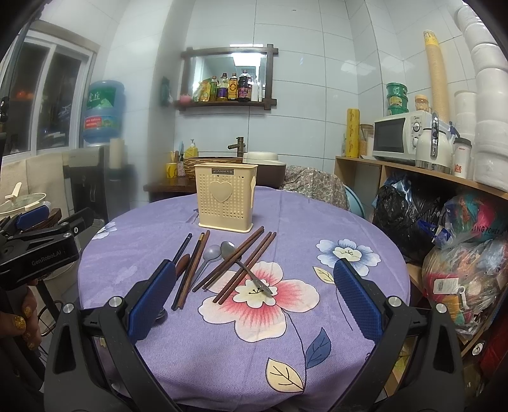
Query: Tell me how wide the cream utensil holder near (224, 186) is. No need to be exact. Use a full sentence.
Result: The real-world width of the cream utensil holder near (224, 186) is close to 13 centimeters.
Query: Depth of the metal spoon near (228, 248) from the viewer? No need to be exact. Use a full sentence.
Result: The metal spoon near (228, 248) is at a depth of 35 centimeters.
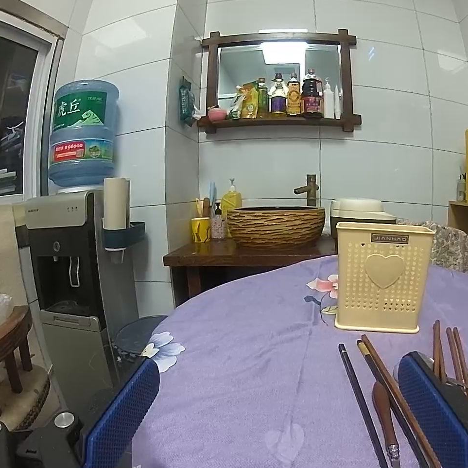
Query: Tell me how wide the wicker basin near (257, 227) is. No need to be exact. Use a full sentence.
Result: The real-world width of the wicker basin near (257, 227) is close to 14 centimeters.
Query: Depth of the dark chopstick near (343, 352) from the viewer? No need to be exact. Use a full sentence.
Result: The dark chopstick near (343, 352) is at a depth of 37 centimeters.
